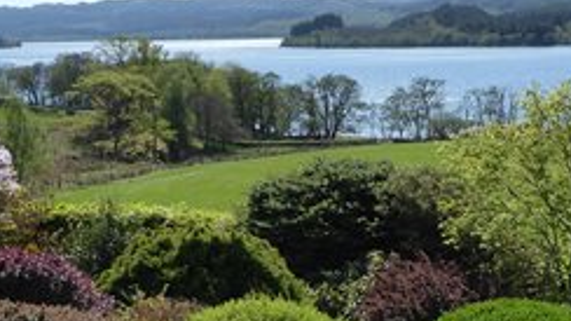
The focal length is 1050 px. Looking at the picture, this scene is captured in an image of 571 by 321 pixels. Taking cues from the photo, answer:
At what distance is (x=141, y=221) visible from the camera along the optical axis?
16.3 m

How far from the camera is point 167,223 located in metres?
16.1

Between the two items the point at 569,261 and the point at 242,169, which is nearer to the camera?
the point at 569,261

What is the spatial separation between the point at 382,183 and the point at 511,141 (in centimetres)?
258

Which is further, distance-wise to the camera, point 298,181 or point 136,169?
point 136,169

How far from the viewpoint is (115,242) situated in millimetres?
15883

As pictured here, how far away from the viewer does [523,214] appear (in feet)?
44.1

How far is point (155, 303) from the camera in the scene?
11.4m

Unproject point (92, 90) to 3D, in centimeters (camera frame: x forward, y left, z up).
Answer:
(7496, 1319, 488)

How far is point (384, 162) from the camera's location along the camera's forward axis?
53.9 ft

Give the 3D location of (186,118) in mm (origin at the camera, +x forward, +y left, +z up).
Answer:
(78282, 7143, 3090)

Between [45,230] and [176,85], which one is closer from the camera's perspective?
[45,230]

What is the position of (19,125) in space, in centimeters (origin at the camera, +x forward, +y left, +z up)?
(3914, 939, 128)

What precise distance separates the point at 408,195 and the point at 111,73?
62.1m

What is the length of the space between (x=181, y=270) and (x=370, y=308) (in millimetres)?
2633

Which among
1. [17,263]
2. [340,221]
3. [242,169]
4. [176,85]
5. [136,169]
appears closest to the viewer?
[17,263]

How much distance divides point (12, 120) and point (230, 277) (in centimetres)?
2767

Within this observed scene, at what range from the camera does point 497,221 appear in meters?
13.2

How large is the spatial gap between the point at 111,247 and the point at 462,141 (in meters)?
5.40

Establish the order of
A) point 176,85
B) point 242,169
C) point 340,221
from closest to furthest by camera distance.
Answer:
1. point 340,221
2. point 242,169
3. point 176,85

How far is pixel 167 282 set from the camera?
13.1 m

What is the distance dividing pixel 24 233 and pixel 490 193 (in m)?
6.94

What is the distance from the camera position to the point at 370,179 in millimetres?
15803
